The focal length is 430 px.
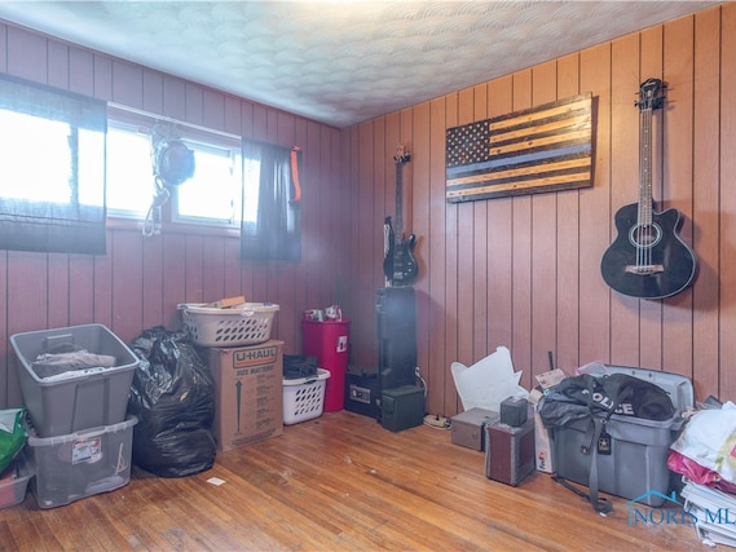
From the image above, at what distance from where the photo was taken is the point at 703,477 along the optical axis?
1.84m

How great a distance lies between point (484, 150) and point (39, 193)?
2.70 metres

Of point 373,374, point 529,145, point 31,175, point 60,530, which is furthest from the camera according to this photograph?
point 373,374

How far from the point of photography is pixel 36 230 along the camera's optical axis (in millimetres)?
2249

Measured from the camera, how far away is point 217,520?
184 centimetres

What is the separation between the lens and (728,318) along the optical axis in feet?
6.98

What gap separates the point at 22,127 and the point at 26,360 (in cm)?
122

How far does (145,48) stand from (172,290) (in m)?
1.47

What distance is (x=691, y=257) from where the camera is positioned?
7.01 feet

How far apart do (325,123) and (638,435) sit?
3.17 meters

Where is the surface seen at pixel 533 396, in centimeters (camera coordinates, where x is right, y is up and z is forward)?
(96, -70, 253)

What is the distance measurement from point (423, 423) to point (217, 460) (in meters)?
1.45

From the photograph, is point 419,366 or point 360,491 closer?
point 360,491

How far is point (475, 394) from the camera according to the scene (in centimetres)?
302

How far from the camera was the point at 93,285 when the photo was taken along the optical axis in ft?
8.14

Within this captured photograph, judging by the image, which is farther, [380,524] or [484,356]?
[484,356]

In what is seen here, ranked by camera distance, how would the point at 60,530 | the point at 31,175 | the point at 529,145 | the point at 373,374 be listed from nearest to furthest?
the point at 60,530, the point at 31,175, the point at 529,145, the point at 373,374

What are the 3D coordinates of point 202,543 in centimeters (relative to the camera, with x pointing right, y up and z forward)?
(-66, -106, 168)

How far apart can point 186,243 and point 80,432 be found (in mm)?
1342

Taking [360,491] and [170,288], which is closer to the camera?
[360,491]

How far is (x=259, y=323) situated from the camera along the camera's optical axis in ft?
9.16

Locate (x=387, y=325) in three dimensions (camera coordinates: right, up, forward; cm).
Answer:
(14, -35, 310)

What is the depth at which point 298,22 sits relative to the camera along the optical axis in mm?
2191
